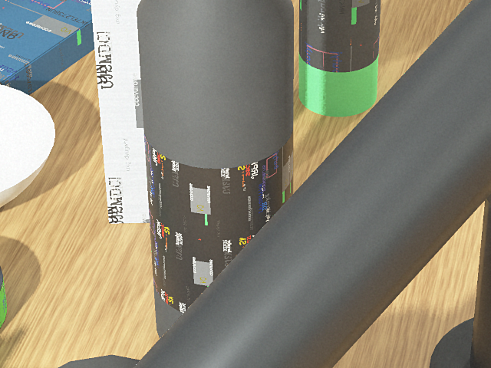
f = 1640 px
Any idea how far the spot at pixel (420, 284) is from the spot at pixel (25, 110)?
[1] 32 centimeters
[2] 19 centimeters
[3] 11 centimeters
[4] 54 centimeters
[1]
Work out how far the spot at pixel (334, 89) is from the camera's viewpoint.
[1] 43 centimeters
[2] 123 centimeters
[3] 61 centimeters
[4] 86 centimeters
[2]
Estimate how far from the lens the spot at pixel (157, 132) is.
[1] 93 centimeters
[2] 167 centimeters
[1]
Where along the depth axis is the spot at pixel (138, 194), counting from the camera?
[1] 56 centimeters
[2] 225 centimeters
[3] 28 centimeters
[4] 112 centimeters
[4]
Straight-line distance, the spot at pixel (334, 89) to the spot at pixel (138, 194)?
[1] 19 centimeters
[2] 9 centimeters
[1]
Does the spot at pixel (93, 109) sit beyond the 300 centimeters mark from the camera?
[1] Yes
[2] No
[2]
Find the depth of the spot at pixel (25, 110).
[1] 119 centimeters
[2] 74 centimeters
[1]
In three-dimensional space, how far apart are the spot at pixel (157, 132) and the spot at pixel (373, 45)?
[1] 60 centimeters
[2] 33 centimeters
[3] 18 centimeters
[2]
